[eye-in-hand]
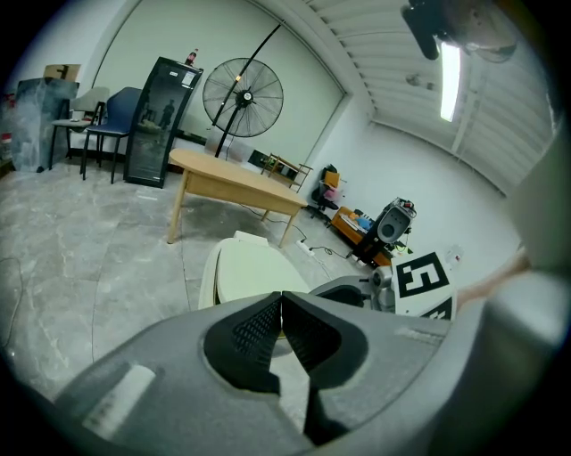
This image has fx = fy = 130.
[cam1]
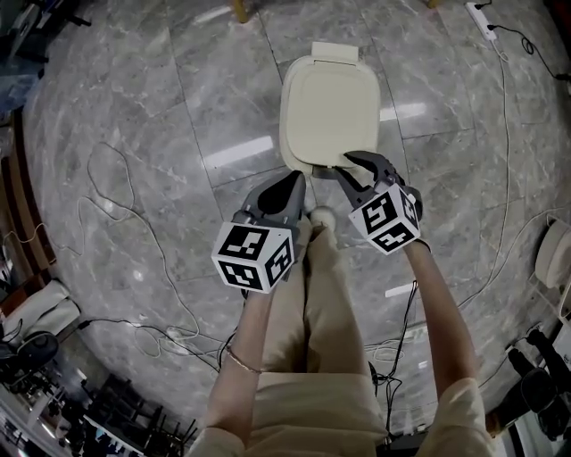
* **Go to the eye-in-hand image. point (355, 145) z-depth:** 2.67 metres.
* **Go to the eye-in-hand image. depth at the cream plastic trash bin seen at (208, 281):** 0.22 metres.
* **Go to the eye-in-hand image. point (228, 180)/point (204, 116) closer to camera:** Point (228, 180).
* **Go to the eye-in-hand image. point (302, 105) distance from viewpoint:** 1.77 metres.
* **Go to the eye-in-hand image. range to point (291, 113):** 1.80 metres.
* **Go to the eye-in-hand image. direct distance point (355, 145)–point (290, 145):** 1.73 metres.
